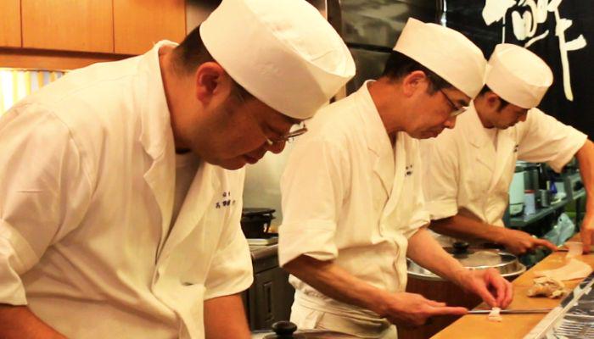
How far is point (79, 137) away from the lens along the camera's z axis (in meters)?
1.20

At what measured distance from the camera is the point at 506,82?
122 inches

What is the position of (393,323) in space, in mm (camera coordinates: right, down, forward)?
(287, 459, 2164)

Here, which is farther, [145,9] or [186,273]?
[145,9]

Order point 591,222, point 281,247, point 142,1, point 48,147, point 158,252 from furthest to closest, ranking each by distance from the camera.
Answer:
point 142,1 → point 591,222 → point 281,247 → point 158,252 → point 48,147

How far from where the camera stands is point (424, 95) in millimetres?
2285

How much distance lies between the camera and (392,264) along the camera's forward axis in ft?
7.47

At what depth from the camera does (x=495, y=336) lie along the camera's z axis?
1918 mm

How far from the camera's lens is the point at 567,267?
2602 millimetres

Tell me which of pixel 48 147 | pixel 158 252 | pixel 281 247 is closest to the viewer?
pixel 48 147

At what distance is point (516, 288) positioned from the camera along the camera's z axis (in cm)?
243

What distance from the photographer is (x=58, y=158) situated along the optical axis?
3.81 ft

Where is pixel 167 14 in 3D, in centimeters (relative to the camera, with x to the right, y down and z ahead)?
(-72, -86, 405)

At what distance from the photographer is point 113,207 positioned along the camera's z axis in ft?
4.25

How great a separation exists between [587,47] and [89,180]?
3.44m

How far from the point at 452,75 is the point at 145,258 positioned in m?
1.30

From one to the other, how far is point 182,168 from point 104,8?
2511mm

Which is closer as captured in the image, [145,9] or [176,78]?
[176,78]

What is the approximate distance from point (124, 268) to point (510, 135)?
2479 mm

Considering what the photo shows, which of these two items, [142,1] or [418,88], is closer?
[418,88]

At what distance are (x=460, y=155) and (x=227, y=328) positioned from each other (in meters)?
1.87

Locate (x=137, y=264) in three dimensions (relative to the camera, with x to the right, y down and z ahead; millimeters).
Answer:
(-302, 180, 1370)

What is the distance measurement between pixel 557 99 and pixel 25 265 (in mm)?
3485
